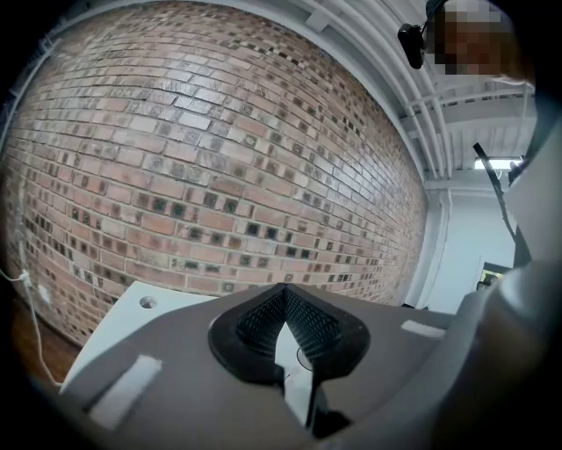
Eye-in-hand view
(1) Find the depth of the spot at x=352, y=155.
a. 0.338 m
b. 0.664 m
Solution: b
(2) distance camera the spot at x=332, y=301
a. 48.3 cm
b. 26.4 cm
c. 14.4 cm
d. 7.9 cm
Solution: d
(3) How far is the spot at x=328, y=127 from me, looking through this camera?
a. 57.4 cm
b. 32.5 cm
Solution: a
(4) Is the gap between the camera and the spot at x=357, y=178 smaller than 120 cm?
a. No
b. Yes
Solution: b
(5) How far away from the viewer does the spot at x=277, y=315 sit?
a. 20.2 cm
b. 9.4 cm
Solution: b
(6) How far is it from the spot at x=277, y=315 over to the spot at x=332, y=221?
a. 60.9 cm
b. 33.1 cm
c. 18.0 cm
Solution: a
